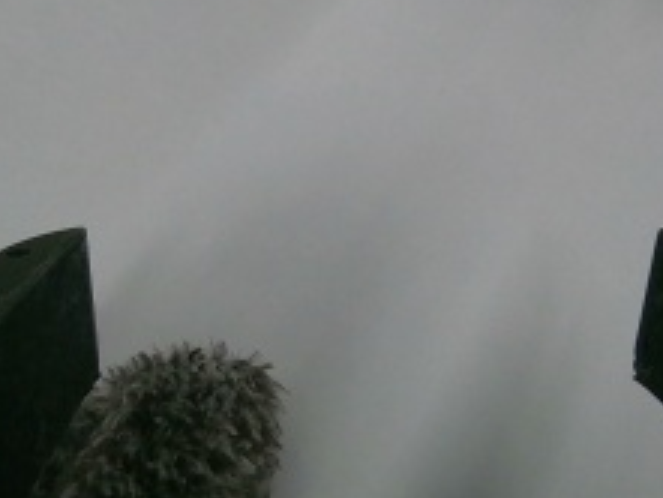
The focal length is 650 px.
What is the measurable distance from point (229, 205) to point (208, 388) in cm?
6.2

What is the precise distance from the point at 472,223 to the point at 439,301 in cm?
2.4

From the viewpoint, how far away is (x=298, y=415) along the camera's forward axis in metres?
0.138

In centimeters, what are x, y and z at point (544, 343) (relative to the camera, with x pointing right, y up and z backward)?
(4.8, -2.1, -14.9)

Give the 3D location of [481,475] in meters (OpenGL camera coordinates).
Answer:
(0.030, -0.046, -0.135)

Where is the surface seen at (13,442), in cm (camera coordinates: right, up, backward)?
(-3.5, -2.1, -7.1)

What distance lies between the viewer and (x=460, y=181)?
0.170 m

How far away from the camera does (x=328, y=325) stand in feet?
0.487

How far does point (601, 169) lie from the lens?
173 millimetres

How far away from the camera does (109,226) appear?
15.8cm

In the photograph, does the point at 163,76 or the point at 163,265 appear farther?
the point at 163,76

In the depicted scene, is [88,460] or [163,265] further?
[163,265]

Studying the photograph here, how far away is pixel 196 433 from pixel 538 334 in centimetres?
8.3

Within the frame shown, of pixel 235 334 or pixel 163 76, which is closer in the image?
pixel 235 334

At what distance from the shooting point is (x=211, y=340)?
14.5 centimetres

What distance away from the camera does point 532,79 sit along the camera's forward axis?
188 mm

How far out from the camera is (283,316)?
0.149m

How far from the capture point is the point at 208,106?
0.584 feet

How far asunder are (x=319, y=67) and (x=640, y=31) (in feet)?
0.329

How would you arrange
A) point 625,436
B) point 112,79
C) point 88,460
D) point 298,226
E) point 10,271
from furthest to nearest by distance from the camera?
point 112,79 > point 298,226 > point 625,436 > point 88,460 > point 10,271

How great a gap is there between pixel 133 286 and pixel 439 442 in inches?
3.00

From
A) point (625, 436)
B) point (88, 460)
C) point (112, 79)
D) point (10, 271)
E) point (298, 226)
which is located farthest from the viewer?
point (112, 79)
